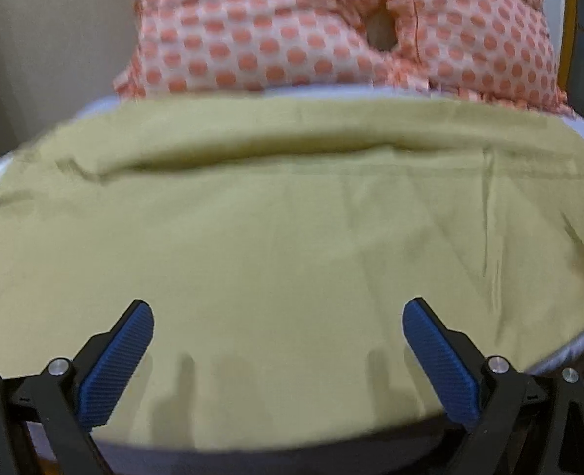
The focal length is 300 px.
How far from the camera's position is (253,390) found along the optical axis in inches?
4.63

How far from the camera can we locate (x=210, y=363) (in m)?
0.13

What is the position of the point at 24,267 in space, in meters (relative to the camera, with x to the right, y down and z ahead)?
(-0.203, 0.027, 0.161)

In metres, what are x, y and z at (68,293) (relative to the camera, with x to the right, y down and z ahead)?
(-0.139, 0.038, 0.149)

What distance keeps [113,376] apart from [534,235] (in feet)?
0.86

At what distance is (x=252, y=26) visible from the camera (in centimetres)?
35.7

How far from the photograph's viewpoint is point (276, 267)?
0.17 m

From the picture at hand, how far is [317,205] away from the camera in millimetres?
205

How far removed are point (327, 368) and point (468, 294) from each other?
89mm

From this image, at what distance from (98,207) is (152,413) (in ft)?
0.55

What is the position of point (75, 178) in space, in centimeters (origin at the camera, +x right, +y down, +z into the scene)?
(-21.3, -5.6, 23.7)

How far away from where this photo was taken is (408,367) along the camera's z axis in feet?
0.40

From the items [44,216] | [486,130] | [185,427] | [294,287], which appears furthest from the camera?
[486,130]

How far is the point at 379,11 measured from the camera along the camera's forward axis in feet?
1.49

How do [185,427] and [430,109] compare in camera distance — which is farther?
[430,109]

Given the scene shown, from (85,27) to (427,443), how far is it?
818 millimetres

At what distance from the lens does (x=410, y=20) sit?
41.3 cm

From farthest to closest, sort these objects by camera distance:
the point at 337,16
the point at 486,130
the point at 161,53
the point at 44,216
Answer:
1. the point at 337,16
2. the point at 161,53
3. the point at 486,130
4. the point at 44,216

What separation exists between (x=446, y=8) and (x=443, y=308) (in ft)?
1.65

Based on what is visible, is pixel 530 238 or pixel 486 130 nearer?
pixel 530 238

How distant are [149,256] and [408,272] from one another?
0.509 feet

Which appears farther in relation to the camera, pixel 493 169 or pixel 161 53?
pixel 161 53

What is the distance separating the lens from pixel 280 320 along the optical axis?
5.65 inches
